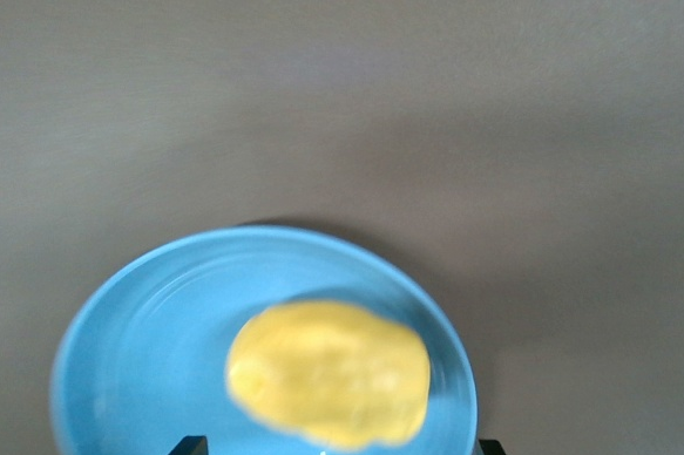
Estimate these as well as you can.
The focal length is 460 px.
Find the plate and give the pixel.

(126, 364)

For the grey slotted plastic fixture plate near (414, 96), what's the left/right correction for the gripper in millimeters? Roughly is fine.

I can't see the grey slotted plastic fixture plate here.

